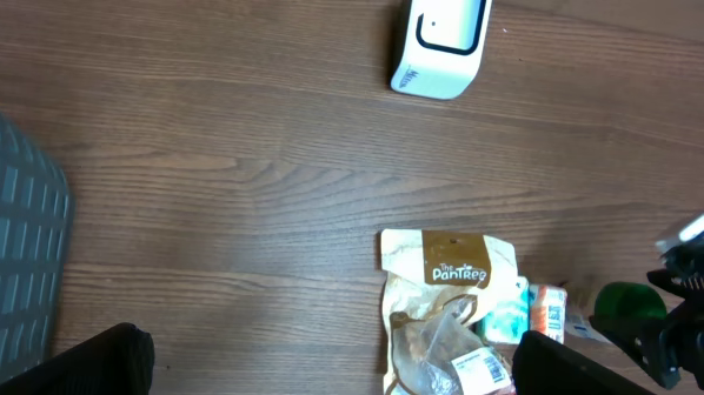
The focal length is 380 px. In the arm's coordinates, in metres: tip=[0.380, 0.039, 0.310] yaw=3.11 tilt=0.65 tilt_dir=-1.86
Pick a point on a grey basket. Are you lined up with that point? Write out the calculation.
Grey basket: at (12, 198)
Where the gripper would land if lowered straight down: (267, 293)
Gap right in the picture ≈ -0.179 m
Gap up in the picture ≈ 0.067 m
Picture right, in the arm's axes = (cos(yaw), sin(yaw)) = (cos(3.11), sin(3.11)) = (-1.000, 0.032)
Picture up, in the arm's axes = (-sin(yaw), cos(yaw)) = (-0.032, -1.000)
Move = gap right × picture right + gap up × picture up = -0.179 × (-1.000, 0.032) + 0.067 × (-0.032, -1.000) = (0.177, -0.073) m
Goal = tip + move = (0.380, 0.039) + (0.177, -0.073) = (0.557, -0.034) m
Length of the move = √(0.177² + (-0.073)²) = 0.191 m
Lined up (within 0.02 m)? 0.191 ≥ 0.02, so no
